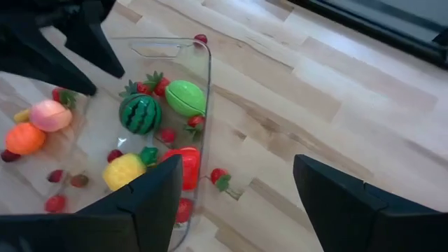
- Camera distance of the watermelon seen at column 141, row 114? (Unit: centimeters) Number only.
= 32.5
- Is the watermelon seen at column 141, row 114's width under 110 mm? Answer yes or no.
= yes
